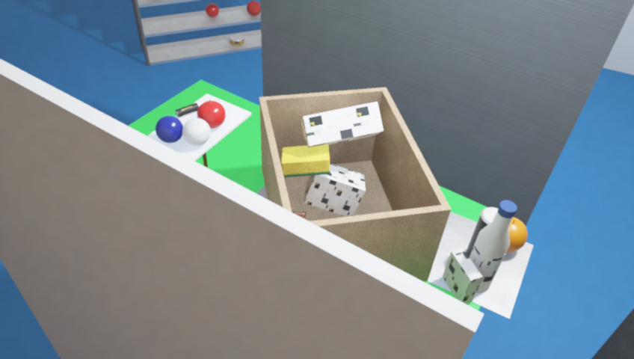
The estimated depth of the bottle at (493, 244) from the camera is 978 mm.
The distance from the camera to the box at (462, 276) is 1020 mm.
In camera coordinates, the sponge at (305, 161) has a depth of 1106 mm.
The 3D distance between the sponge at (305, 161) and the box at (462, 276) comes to 396 mm.
